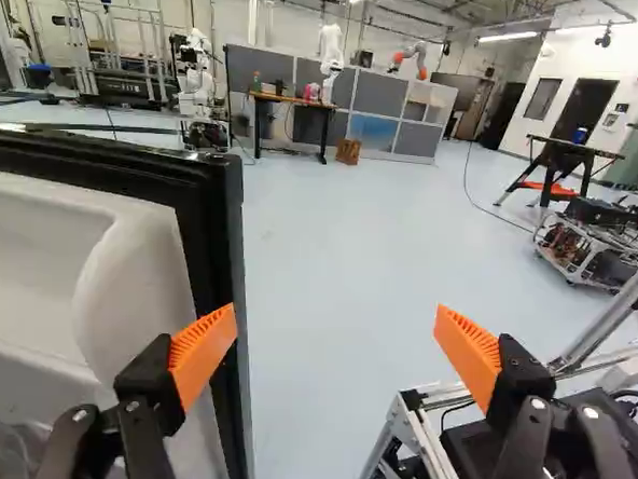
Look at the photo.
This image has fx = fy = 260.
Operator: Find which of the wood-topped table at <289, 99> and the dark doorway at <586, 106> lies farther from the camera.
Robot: The dark doorway is more distant.
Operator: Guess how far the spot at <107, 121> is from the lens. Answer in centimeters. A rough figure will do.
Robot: 413 cm, roughly.
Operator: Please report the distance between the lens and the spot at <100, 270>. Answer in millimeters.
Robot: I'd say 149 mm.
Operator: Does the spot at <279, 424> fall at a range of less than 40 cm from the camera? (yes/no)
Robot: no
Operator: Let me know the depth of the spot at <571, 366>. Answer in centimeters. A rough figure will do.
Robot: 35 cm.
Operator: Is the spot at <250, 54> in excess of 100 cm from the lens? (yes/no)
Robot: yes
